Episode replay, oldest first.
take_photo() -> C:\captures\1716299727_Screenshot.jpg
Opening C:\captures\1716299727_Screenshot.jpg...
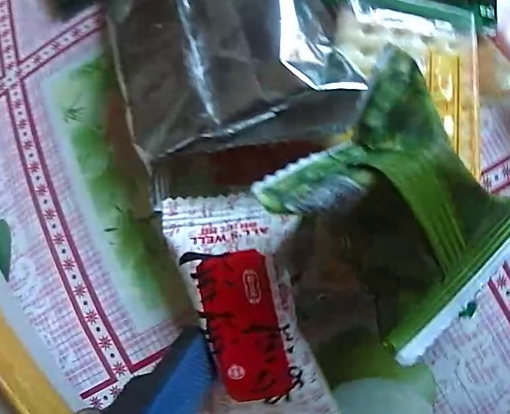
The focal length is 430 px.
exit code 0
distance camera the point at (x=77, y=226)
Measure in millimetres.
134
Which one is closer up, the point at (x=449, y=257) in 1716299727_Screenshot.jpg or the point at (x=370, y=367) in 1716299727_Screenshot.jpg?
point at (x=449, y=257) in 1716299727_Screenshot.jpg
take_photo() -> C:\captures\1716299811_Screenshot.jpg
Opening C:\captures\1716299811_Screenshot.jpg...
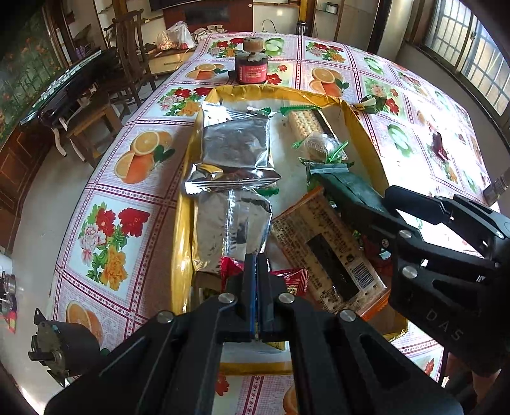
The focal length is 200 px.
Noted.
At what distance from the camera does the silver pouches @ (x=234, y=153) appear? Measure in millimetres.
145
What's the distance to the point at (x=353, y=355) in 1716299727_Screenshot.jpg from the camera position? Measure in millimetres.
121
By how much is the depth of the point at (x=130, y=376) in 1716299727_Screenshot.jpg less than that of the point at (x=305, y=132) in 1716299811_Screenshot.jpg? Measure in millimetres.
83
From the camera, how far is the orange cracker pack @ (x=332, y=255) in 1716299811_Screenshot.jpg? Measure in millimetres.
140
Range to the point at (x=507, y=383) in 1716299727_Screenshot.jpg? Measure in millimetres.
114
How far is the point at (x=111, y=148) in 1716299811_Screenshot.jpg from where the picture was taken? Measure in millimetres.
221
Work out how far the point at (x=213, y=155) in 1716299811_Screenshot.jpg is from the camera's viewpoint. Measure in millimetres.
141
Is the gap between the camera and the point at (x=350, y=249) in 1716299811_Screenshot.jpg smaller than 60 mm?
No
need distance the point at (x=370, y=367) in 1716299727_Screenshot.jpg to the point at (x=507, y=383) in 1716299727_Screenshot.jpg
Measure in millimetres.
48
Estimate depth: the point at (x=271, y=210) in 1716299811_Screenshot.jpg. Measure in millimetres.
152
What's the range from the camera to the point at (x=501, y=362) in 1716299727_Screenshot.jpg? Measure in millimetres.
116
